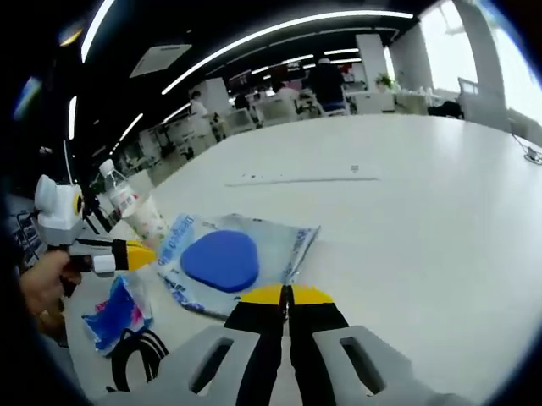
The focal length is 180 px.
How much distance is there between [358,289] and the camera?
125 millimetres

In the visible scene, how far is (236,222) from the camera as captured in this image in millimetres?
223

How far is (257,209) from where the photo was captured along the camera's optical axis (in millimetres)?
261

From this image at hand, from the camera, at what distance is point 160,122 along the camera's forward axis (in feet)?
13.505

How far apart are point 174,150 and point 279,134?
17.945 ft

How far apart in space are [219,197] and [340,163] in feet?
0.772

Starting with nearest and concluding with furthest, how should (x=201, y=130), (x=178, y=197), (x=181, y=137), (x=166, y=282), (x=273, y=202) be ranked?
1. (x=166, y=282)
2. (x=273, y=202)
3. (x=178, y=197)
4. (x=201, y=130)
5. (x=181, y=137)

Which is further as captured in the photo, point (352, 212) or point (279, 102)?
point (279, 102)

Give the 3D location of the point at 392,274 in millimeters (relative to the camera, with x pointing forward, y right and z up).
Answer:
(124, 95, -59)

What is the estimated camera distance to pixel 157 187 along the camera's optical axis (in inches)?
23.09

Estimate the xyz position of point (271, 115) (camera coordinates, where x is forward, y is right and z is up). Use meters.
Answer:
(2.345, -0.150, 1.302)

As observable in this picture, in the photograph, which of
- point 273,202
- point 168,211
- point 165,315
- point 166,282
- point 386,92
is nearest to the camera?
point 165,315

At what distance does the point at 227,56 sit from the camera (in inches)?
141.59

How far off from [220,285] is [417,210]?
0.232 m

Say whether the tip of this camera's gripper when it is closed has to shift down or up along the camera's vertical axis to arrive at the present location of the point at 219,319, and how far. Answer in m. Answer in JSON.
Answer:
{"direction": "down", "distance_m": 0.047}

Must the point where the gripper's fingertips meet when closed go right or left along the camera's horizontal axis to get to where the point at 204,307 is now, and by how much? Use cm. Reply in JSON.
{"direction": "left", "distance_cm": 8.3}

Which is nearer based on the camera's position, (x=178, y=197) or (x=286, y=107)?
(x=178, y=197)

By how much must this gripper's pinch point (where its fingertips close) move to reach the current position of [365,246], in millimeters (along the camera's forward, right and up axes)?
(31, 70, 16)

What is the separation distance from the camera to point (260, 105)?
2316 millimetres

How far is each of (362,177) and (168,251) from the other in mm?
308

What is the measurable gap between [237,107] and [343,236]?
3146 mm

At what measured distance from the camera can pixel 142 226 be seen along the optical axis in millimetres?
206

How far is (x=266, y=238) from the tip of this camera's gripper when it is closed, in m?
0.069

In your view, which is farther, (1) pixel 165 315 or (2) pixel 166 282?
(2) pixel 166 282

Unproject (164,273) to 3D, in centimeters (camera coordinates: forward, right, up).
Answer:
(18.0, -14.8, -8.6)

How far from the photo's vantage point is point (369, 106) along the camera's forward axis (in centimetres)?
220.3

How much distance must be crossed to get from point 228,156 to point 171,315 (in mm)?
525
